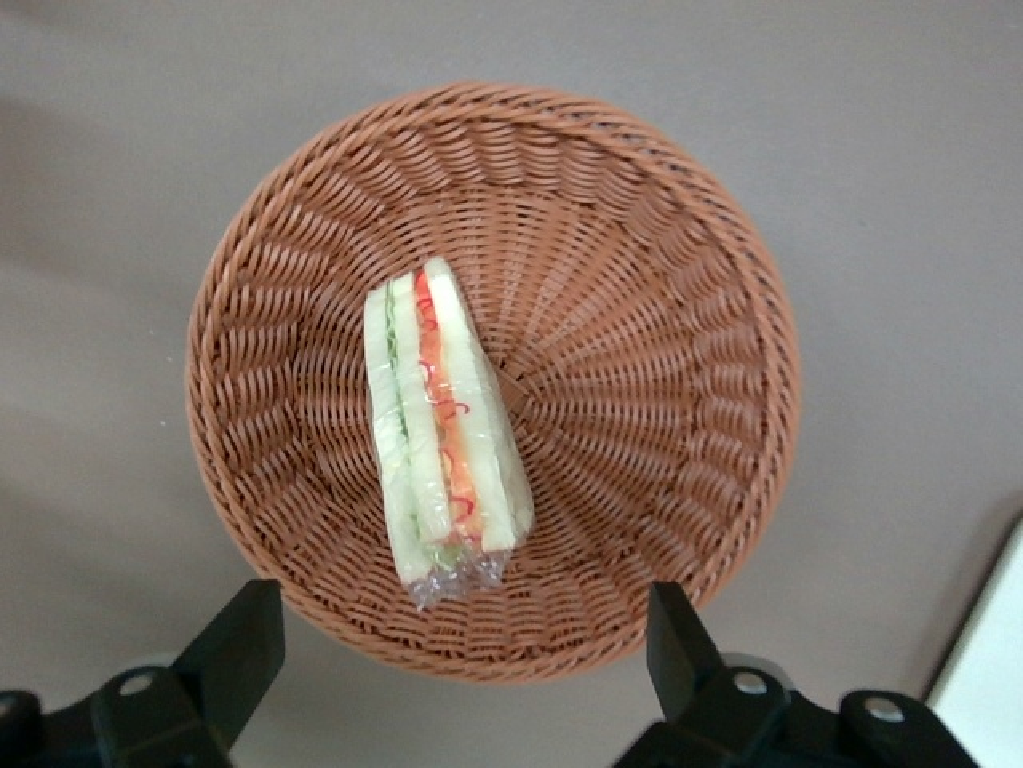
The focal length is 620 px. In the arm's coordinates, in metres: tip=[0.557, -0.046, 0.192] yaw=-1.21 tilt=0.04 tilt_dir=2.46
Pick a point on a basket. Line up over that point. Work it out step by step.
Basket: pixel (673, 319)
Where the gripper would land: (489, 493)
Error right in the picture ≈ 0.092 m
Error up in the picture ≈ 0.058 m
Picture right, in the arm's axes = (cos(yaw), sin(yaw)) = (cos(-1.21), sin(-1.21)) = (0.353, -0.936)
Picture up, in the arm's axes = (-sin(yaw), cos(yaw)) = (0.936, 0.353)
Move = error right × picture right + error up × picture up = 0.092 × (0.353, -0.936) + 0.058 × (0.936, 0.353) = (0.087, -0.066) m
Goal = tip + move = (0.557, -0.046) + (0.087, -0.066) = (0.644, -0.112) m
Distance to move = √(0.087² + (-0.066)²) = 0.109 m
Lined up already (within 0.02 m)? 0.109 ≥ 0.02, so no
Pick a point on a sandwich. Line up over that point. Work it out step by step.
Sandwich: pixel (445, 442)
Where the gripper would land: (489, 493)
Error right in the picture ≈ -0.019 m
Error up in the picture ≈ 0.016 m
Picture right, in the arm's axes = (cos(yaw), sin(yaw)) = (cos(-1.21), sin(-1.21)) = (0.353, -0.936)
Picture up, in the arm's axes = (-sin(yaw), cos(yaw)) = (0.936, 0.353)
Move = error right × picture right + error up × picture up = -0.019 × (0.353, -0.936) + 0.016 × (0.936, 0.353) = (0.008, 0.023) m
Goal = tip + move = (0.557, -0.046) + (0.008, 0.023) = (0.565, -0.023) m
Distance to move = √(0.008² + 0.023²) = 0.024 m
Lined up already (within 0.02 m)? 0.024 ≥ 0.02, so no
